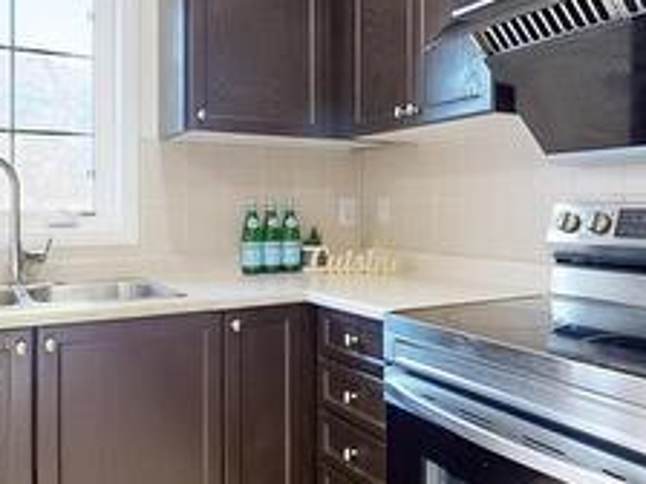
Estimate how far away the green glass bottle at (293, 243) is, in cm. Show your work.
Edge pixels: (292, 207), (292, 272)
Real span ~ 25.5 cm
Span in pixels = 272 - 207 = 65 px
Focal length ~ 640 px
Distance from the camera = focal length * real span / span in pixels = 640 * 25.5 / 65 = 251.1 cm
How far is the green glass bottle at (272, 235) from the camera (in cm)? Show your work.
Edge pixels: (272, 205), (272, 273)
Real span ~ 25.6 cm
Span in pixels = 273 - 205 = 68 px
Distance from the camera = focal length * real span / span in pixels = 640 * 25.6 / 68 = 240.9 cm
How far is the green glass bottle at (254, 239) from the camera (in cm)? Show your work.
Edge pixels: (254, 204), (251, 274)
Real span ~ 26.5 cm
Span in pixels = sqrt((254 - 251)**2 + (274 - 204)**2) = 70 px
Distance from the camera = focal length * real span / span in pixels = 640 * 26.5 / 70 = 242.3 cm
